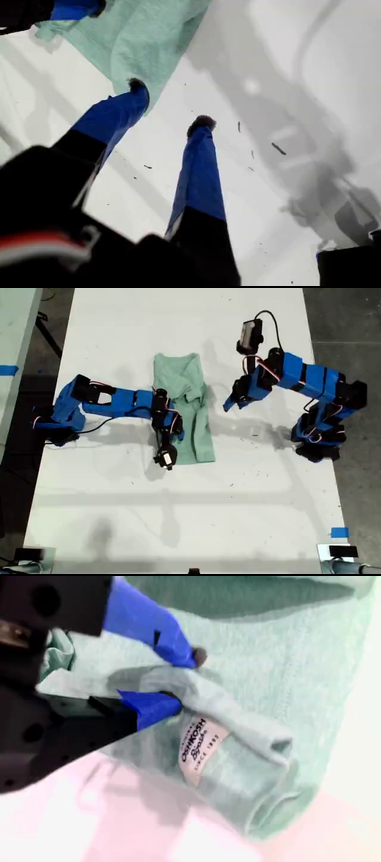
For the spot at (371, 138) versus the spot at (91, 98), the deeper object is the spot at (91, 98).
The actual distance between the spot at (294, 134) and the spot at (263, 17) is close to 10 centimeters.
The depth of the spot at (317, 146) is 24 centimeters.
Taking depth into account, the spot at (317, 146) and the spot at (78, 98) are 26 centimeters apart.
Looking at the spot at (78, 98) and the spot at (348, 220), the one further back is the spot at (78, 98).
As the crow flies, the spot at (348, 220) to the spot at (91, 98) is 29 centimeters.
